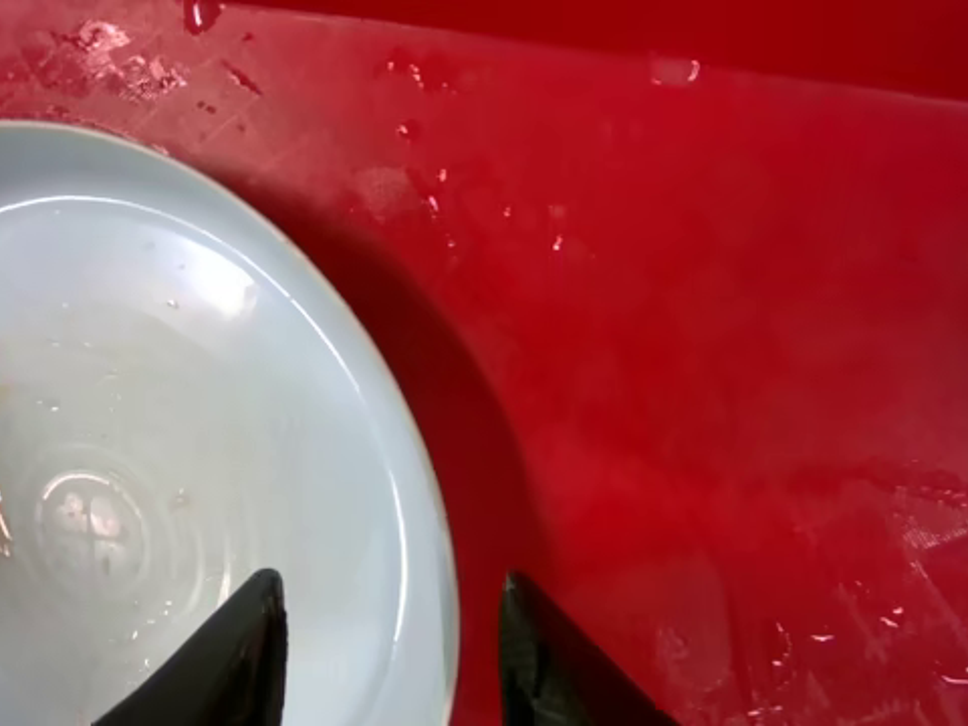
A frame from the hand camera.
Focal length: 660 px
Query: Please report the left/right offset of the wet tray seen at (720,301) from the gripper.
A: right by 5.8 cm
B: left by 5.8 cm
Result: A: right by 5.8 cm
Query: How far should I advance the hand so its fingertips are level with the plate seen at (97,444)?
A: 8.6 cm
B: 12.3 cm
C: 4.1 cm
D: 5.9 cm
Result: D: 5.9 cm
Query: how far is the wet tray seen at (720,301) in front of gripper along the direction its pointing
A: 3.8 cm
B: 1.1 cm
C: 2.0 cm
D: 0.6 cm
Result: A: 3.8 cm
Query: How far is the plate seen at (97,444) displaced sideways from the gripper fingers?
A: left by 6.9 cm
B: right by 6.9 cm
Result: A: left by 6.9 cm
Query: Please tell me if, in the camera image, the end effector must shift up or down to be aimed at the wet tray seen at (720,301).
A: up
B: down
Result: A: up
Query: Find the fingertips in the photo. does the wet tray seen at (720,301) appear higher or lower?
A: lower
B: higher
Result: B: higher
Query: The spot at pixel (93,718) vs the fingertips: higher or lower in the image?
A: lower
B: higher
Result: A: lower
